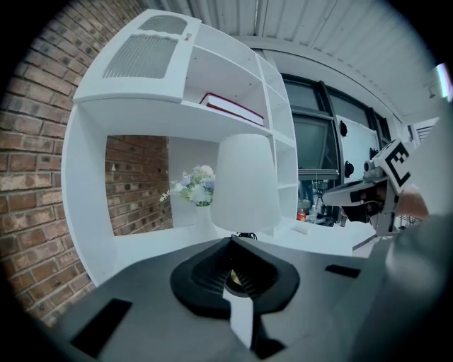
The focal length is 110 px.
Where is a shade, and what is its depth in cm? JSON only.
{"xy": [246, 184], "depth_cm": 17.0}
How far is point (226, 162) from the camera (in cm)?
18.7
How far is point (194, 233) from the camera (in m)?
0.382
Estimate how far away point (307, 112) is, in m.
1.098
